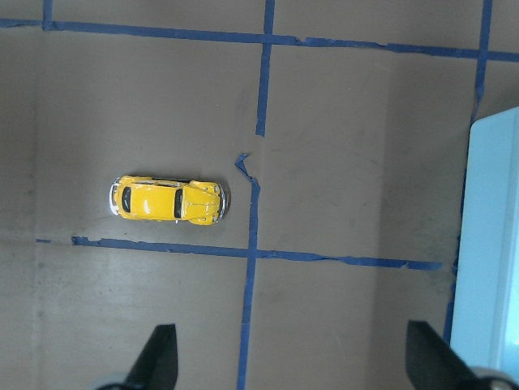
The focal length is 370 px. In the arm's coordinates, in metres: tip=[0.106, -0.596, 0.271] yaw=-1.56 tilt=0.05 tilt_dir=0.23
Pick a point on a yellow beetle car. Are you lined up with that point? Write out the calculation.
Yellow beetle car: pixel (135, 197)
Spot straight below the gripper: (275, 236)
Error right in the picture ~ -0.145 m
Error up in the picture ~ 0.051 m
Picture right, in the arm's axes = (cos(yaw), sin(yaw)) = (cos(-1.56), sin(-1.56)) = (0.011, -1.000)
Picture up, in the arm's axes = (-sin(yaw), cos(yaw)) = (1.000, 0.011)
Move = error right * picture right + error up * picture up = -0.145 * (0.011, -1.000) + 0.051 * (1.000, 0.011) = (0.049, 0.146) m
Target = tip + move = (0.106, -0.596) + (0.049, 0.146) = (0.155, -0.450) m
Length of the move = sqrt(0.049**2 + 0.146**2) = 0.154 m
Lined up (within 0.02 m)? 0.154 >= 0.02, so no
